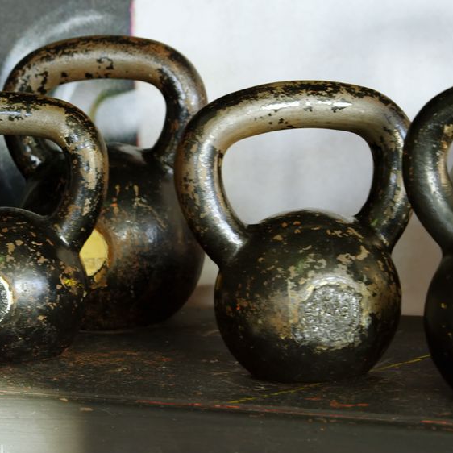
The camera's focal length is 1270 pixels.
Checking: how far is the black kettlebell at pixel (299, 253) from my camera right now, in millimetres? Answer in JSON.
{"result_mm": 863}

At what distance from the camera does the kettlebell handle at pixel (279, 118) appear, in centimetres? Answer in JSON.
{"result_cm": 89.0}

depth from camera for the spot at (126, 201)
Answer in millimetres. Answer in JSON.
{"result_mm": 1030}

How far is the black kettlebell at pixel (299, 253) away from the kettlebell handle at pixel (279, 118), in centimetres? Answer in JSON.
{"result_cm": 9.9}

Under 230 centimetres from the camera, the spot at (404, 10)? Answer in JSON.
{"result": true}

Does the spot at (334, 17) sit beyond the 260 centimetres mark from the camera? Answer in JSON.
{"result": false}

